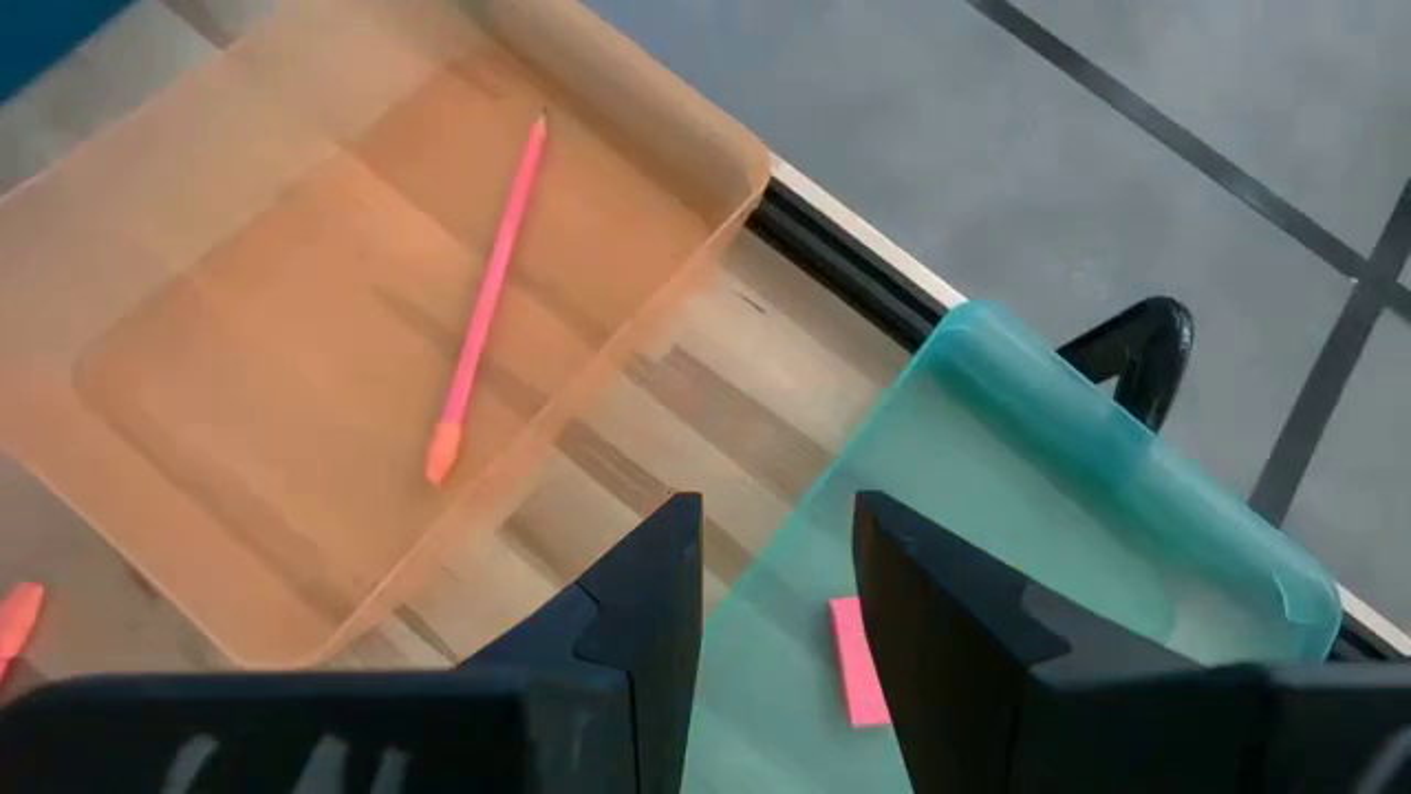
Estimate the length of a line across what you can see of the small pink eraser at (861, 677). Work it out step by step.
Actual size: about 4.9 cm
Edge pixels: (845, 598), (871, 724)
Size in pixels = sqrt((871 - 845)^2 + (724 - 598)^2) = 129 px
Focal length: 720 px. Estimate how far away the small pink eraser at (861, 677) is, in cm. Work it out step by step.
Depth = focal length * actual size / size in pixels = 720 * 4.9 / 129 = 27.3 cm
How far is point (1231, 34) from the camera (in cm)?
167.2
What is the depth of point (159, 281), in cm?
30.3
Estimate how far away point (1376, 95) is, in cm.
168.7
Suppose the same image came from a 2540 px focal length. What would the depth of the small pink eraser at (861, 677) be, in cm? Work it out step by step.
Depth = focal length * actual size / size in pixels = 2540 * 4.9 / 129 = 96.5 cm
